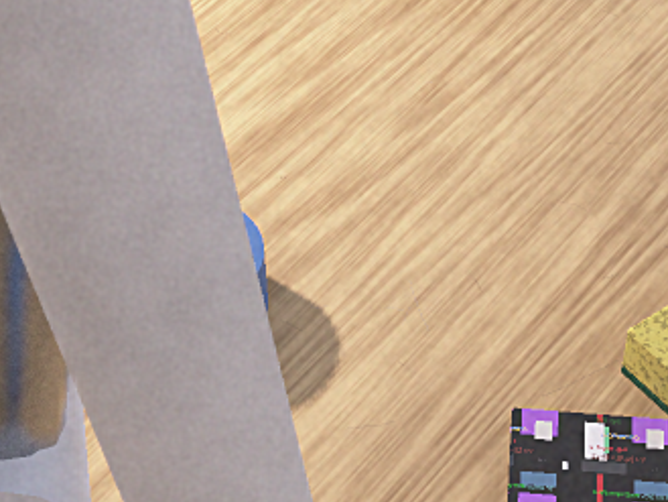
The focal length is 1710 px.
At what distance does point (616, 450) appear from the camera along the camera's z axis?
97.2 cm

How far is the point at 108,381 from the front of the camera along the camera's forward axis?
1.246ft

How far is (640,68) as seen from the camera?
1.209m

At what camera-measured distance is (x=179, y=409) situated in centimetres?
38.7

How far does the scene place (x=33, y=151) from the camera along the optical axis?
0.319m

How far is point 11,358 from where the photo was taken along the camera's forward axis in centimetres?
67.4

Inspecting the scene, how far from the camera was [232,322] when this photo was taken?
14.86 inches
